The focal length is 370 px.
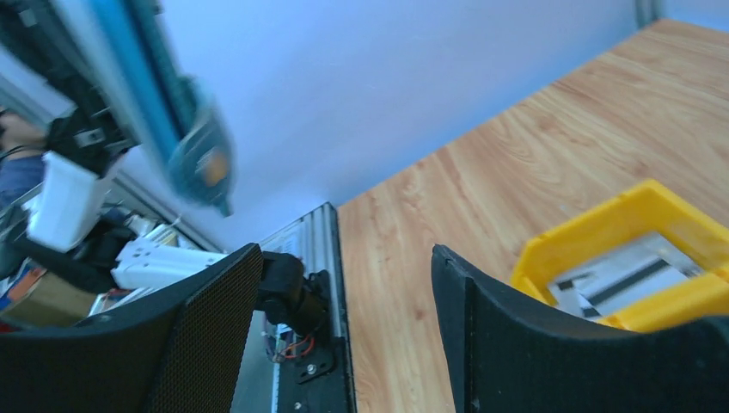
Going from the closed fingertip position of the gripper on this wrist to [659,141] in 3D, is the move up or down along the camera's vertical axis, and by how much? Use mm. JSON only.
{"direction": "up", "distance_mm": 104}

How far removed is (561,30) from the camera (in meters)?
0.687

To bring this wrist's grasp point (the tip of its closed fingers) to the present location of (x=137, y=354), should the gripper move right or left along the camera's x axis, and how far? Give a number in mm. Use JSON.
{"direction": "left", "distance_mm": 34}

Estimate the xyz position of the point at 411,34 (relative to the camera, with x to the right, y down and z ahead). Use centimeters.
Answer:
(9.0, -30.5, 66.3)

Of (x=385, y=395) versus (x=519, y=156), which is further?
(x=519, y=156)

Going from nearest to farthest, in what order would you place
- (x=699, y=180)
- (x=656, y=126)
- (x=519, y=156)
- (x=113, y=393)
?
1. (x=113, y=393)
2. (x=699, y=180)
3. (x=656, y=126)
4. (x=519, y=156)

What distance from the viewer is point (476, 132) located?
0.726 m

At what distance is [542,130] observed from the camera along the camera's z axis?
632mm

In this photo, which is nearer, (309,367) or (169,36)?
(309,367)

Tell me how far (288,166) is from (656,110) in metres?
0.641

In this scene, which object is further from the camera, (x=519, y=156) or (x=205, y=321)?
(x=519, y=156)

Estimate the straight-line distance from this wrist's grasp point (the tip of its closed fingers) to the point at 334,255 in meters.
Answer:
0.572

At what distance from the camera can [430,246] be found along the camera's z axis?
23.37 inches

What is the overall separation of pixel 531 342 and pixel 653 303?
0.328 metres

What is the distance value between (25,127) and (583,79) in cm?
100.7

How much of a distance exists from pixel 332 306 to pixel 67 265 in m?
0.376

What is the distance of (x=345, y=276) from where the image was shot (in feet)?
2.165

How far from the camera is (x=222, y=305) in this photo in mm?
105

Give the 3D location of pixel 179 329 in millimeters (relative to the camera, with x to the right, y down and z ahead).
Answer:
(-40, 27, 81)

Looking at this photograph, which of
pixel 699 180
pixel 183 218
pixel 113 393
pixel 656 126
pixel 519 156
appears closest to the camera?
pixel 113 393

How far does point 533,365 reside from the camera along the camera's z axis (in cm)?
6.1

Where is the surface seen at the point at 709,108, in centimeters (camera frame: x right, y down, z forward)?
(46.0, -12.6, 48.5)

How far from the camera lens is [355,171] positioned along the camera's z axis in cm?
81.6

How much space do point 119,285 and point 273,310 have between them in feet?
0.733

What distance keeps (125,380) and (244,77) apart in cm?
68.8

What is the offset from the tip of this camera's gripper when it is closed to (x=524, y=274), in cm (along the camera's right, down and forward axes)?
(19.5, 6.2, 27.6)

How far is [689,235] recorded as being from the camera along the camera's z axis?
35.2cm
